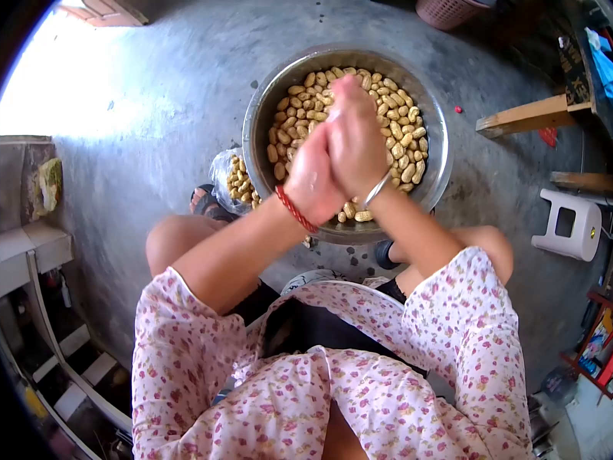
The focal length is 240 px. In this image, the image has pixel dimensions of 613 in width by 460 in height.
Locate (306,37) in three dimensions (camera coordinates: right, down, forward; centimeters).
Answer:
(-2.5, -67.6, 63.0)

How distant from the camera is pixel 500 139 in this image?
65.4 cm

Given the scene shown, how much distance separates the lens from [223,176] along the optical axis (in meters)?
0.702

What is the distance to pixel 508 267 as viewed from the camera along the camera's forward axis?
0.809ft

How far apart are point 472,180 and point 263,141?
75.4cm

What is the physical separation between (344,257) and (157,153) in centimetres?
79.7

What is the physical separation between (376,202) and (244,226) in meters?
0.142

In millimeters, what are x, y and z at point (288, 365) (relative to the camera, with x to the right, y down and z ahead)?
(-23, 147, 227)

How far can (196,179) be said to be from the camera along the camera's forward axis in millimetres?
749

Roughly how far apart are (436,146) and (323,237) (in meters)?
0.255

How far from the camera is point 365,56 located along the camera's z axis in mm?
361

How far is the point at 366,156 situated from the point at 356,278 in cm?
61.6

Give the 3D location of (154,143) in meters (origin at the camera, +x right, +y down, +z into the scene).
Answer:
(-0.599, -0.325, 0.736)

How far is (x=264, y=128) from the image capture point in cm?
36.8

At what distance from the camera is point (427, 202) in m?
0.348

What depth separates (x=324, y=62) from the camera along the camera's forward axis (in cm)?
36.7

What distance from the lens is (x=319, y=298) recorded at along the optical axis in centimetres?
36.1

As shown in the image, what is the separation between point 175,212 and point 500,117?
3.826ft
